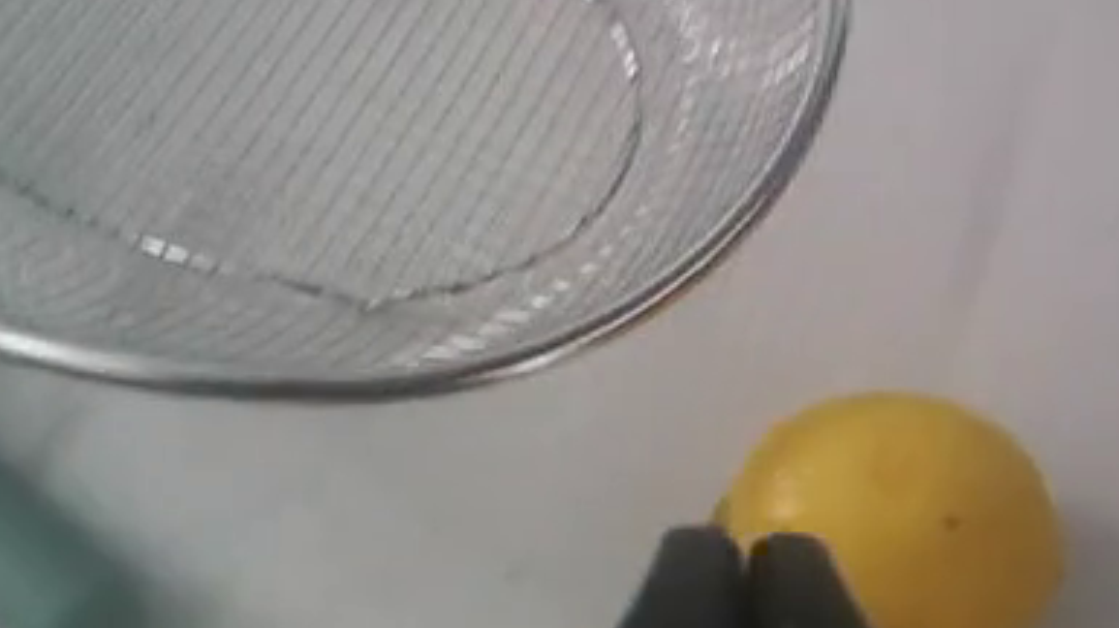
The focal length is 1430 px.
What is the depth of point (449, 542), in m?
0.315
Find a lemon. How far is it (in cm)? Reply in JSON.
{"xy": [928, 504], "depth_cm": 26.0}
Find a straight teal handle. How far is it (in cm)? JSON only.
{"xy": [42, 582], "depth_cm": 28.9}
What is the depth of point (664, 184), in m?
0.336
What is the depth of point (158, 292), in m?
0.340
